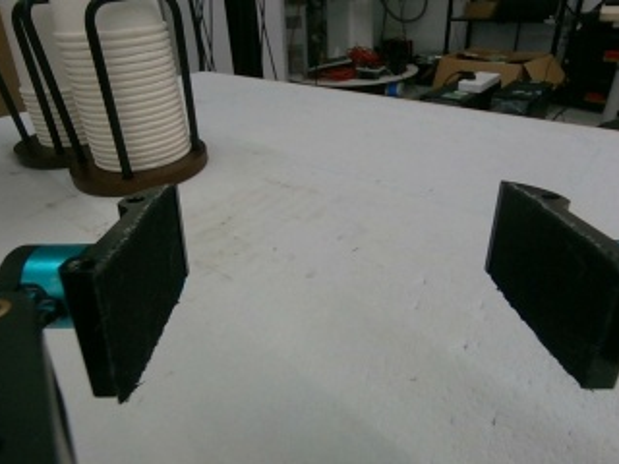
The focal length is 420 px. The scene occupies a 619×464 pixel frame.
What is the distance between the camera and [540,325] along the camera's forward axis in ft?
0.291

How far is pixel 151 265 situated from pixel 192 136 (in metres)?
0.272

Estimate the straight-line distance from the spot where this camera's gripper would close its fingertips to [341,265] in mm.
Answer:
106

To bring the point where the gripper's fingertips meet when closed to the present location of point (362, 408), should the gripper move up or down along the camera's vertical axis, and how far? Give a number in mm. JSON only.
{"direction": "down", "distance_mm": 55}

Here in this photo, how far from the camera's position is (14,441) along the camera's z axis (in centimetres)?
4.3

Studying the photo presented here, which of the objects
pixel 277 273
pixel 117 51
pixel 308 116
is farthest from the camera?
pixel 308 116

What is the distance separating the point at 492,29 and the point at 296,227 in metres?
3.122

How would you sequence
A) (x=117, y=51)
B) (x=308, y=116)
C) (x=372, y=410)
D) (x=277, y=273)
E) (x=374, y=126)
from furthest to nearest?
(x=308, y=116), (x=374, y=126), (x=117, y=51), (x=277, y=273), (x=372, y=410)

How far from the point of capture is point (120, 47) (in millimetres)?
270

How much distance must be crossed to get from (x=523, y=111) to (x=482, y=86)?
17.2 centimetres

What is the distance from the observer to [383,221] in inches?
9.95

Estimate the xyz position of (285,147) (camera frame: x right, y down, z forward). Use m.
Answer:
(-0.021, -0.073, 0.367)

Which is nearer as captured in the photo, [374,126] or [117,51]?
[117,51]

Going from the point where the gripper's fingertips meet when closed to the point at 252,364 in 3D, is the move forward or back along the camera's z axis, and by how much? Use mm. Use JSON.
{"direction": "forward", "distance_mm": 54}

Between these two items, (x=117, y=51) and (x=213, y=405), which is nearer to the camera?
(x=213, y=405)

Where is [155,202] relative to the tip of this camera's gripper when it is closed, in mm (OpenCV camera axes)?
(-42, -13, -19)

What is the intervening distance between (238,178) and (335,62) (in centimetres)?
276.7

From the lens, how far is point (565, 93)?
7.710ft

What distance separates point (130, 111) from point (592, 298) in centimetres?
29.3

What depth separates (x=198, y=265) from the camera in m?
0.224

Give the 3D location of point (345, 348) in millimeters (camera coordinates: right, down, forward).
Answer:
(15, 47, 171)

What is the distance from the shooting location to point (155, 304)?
0.293 feet

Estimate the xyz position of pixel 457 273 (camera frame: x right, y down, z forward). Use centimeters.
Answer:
(7.3, 2.0, 20.8)

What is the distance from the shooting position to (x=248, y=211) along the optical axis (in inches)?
10.73

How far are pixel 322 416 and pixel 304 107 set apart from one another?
387mm

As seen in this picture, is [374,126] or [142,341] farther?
[374,126]

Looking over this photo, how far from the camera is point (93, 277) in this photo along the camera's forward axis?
66mm
